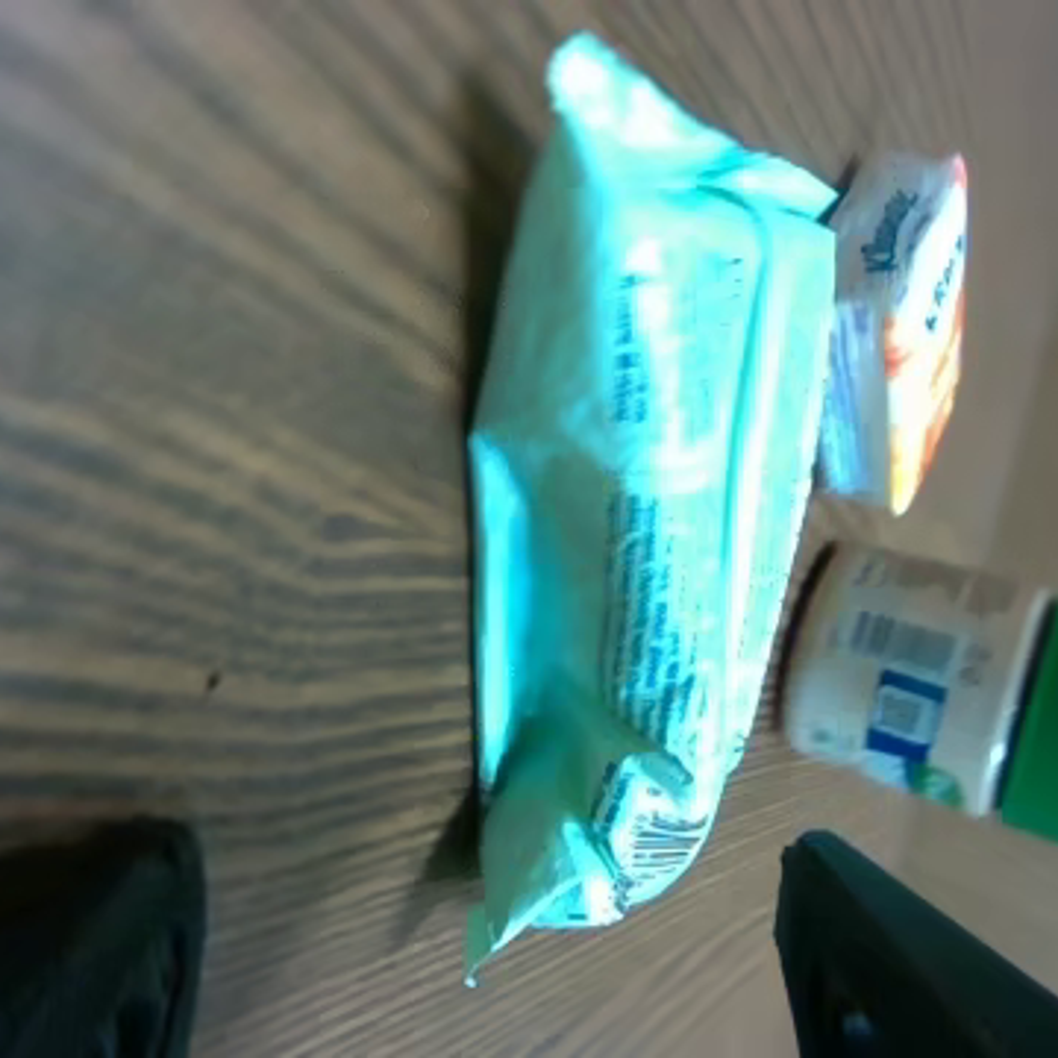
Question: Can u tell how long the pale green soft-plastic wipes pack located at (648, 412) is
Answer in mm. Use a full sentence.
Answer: Tip to tip, the pale green soft-plastic wipes pack located at (648, 412) measures about 104 millimetres.

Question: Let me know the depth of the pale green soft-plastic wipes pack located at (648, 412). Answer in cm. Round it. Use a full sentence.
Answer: The pale green soft-plastic wipes pack located at (648, 412) is at a depth of 11 centimetres.

